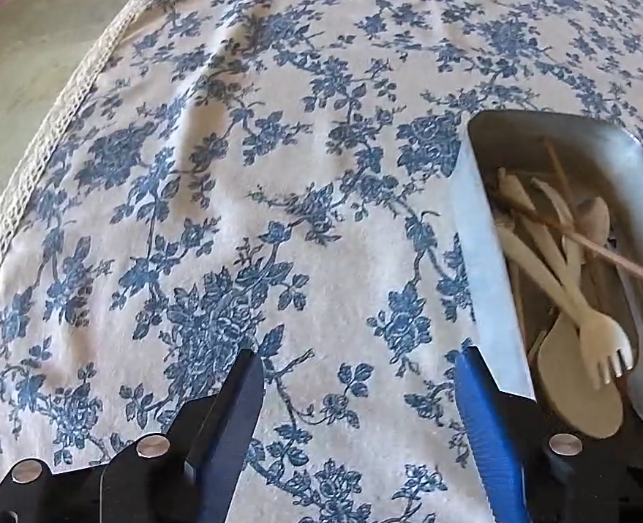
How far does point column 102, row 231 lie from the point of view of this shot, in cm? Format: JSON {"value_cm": 27}
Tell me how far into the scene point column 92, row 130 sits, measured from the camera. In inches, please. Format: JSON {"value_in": 13}
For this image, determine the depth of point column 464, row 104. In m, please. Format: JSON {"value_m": 0.32}
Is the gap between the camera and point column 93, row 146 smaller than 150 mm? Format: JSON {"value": false}
